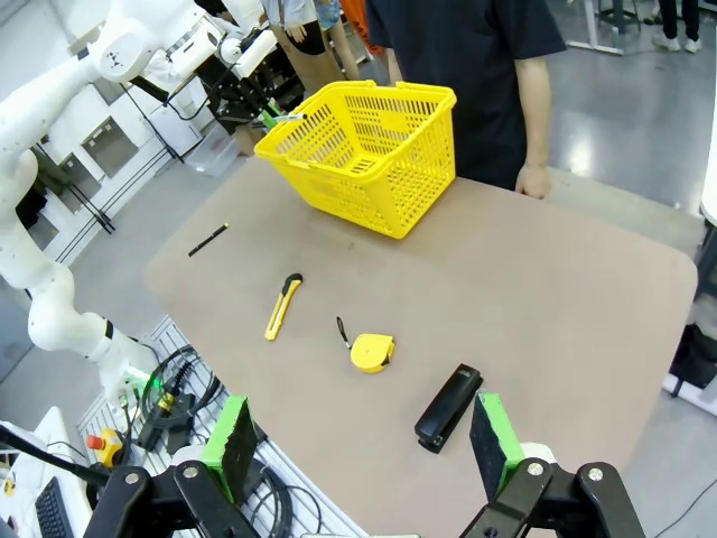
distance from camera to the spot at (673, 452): 97.0 cm
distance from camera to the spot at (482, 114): 83.9 cm
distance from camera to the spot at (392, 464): 50.2 cm
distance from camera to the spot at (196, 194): 320.1 cm
